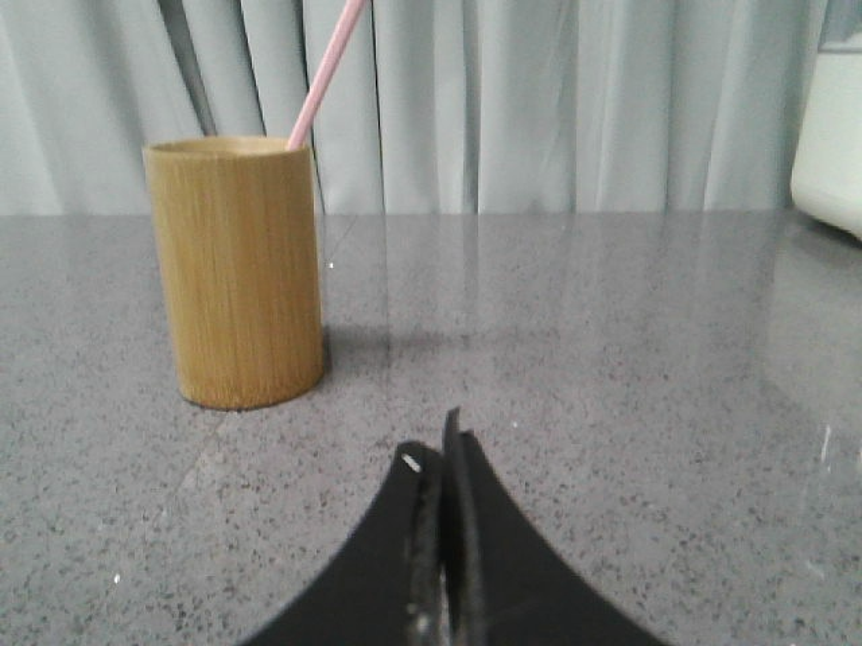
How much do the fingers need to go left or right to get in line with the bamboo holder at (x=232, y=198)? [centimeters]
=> left by 9.6 cm
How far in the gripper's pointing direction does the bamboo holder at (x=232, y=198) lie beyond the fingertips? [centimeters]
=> 21.2 cm
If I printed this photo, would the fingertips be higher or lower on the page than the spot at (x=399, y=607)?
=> higher
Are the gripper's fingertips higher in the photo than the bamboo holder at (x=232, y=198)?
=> no
